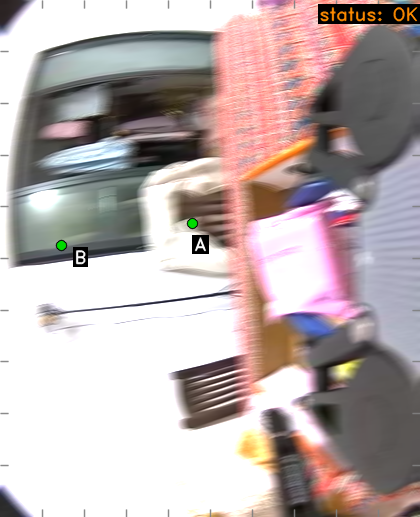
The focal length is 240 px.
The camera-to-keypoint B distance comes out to 1.63 m.
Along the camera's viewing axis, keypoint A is 1.10 m out.
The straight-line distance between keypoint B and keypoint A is 1.36 m.
